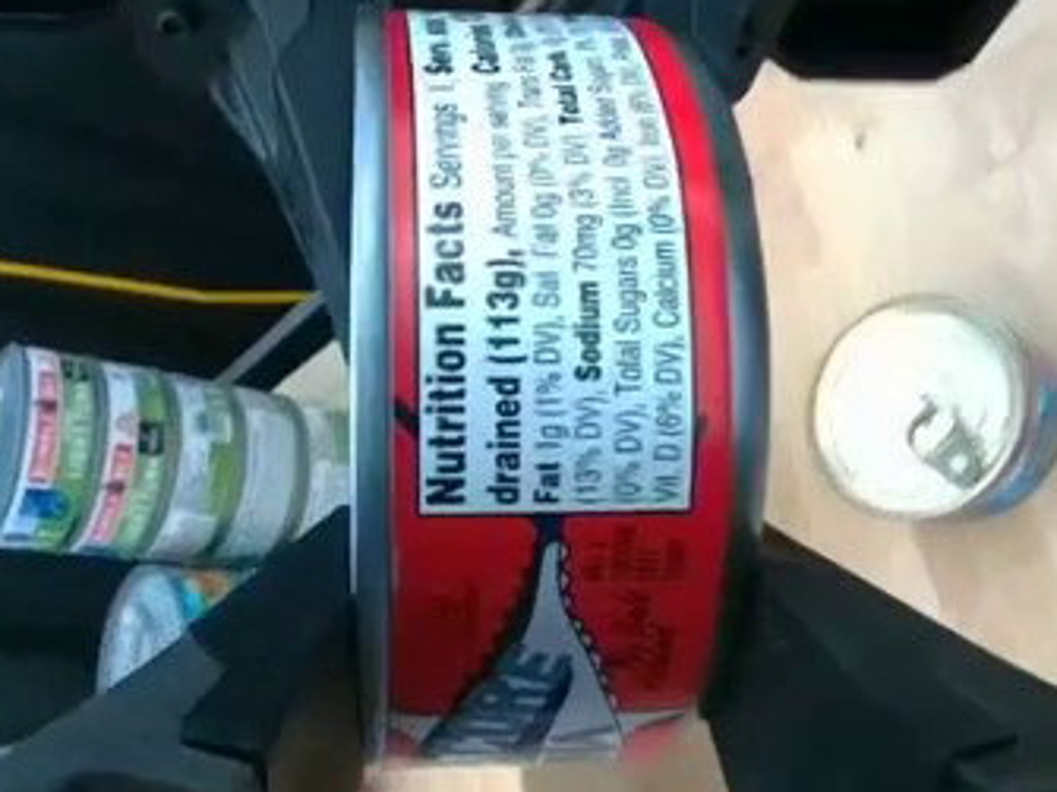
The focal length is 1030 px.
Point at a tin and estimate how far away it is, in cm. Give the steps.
Location: (941, 392)
Opposite edges: (887, 515), (986, 317)
Span in the image = √((986 − 887)² + (515 − 317)²) = 221 px
Real span ≈ 8.1 cm
Depth = focal length × real span / span in the image = 1030 × 8.1 / 221 = 37.8 cm
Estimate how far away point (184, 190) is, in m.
1.69
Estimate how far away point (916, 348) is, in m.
0.39
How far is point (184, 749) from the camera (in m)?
0.06
